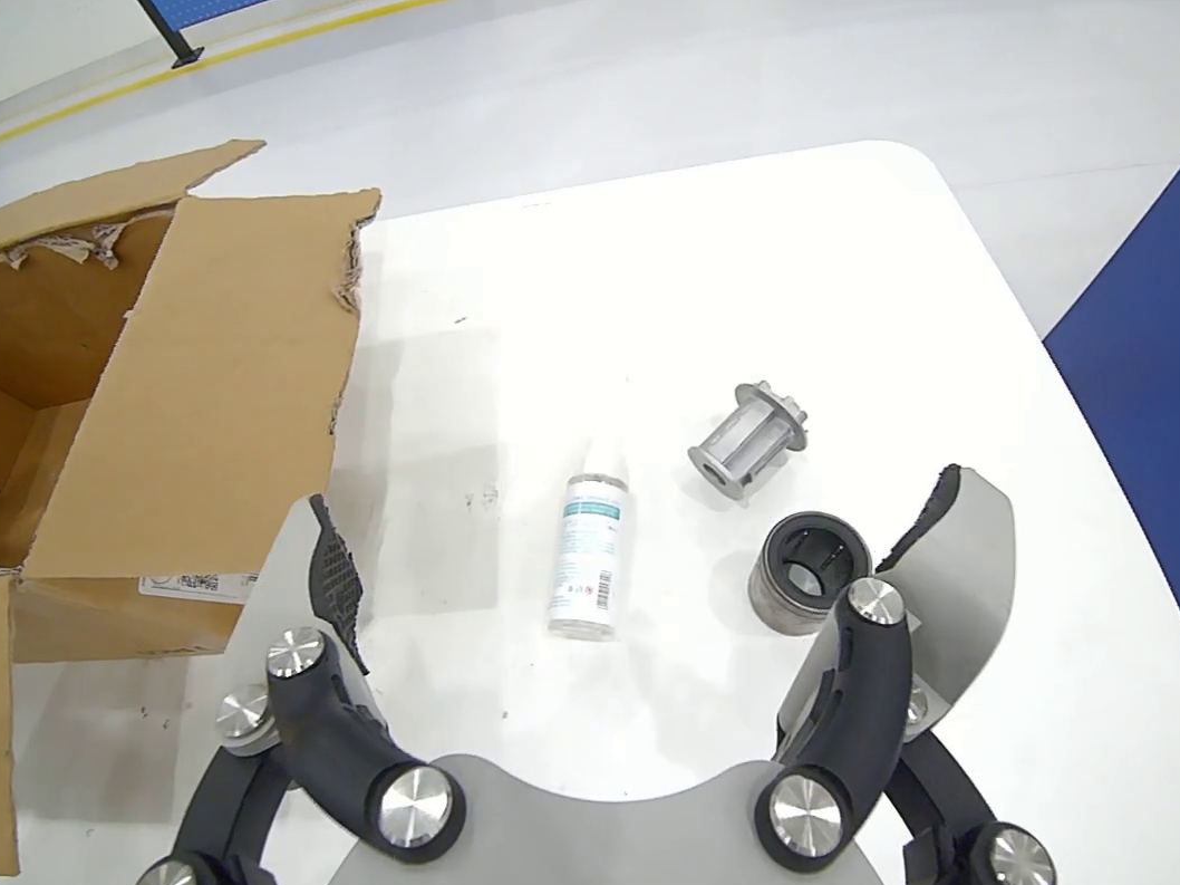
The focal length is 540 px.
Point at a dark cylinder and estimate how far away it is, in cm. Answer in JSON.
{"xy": [806, 571], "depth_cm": 28.2}
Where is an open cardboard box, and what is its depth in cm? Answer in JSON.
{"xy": [172, 398], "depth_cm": 24.3}
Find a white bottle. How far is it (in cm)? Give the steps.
Pixel: (589, 556)
Edge pixels: (558, 523), (630, 532)
Span in the image = sqrt((630 - 558)**2 + (532 - 523)**2) = 73 px
True span ~ 4.3 cm
Depth = focal length * true span / span in the image = 540 * 4.3 / 73 = 31.8 cm
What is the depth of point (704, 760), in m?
0.285
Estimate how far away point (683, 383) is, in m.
0.398
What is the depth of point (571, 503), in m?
0.328
